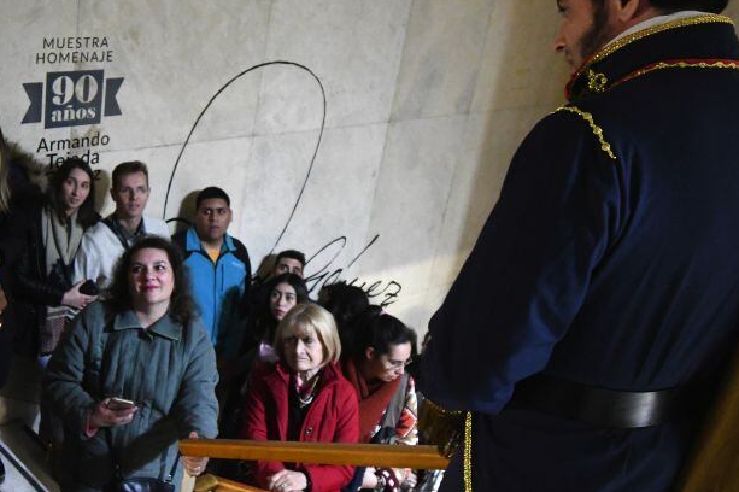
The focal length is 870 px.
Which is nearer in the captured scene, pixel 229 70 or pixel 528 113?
pixel 229 70

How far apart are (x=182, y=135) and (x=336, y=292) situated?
122 cm

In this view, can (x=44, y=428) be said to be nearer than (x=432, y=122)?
Yes

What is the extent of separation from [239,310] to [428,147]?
7.55 ft

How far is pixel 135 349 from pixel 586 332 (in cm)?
194

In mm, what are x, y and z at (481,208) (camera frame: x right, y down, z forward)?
(939, -321, 7380)

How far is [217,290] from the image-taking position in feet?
15.5

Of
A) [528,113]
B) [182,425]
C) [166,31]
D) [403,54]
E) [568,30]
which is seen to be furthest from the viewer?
[528,113]

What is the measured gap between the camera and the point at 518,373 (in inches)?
55.3

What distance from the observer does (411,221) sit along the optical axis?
22.1 feet

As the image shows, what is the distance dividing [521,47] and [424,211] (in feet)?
4.85

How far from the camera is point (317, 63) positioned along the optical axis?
537 centimetres

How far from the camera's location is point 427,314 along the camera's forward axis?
7318mm

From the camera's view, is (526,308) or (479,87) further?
(479,87)

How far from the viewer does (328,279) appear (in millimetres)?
6214

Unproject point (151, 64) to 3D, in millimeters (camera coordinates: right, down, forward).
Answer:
(-1143, -951, 4473)

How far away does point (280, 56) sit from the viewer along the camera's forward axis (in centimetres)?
513

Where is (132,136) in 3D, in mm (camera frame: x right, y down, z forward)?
(-1250, -574, 4497)

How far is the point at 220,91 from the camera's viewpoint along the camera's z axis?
4.88 meters

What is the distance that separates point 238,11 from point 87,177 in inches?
55.0

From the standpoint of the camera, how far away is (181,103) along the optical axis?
4701 mm

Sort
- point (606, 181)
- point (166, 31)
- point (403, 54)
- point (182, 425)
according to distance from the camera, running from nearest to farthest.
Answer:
point (606, 181) → point (182, 425) → point (166, 31) → point (403, 54)

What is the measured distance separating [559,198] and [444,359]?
1.15ft
